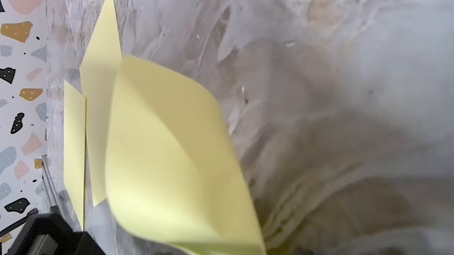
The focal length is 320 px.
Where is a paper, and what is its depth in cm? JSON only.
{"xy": [75, 101], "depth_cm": 38.6}
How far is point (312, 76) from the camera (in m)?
0.09
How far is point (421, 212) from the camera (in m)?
0.07
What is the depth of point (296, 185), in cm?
10.0
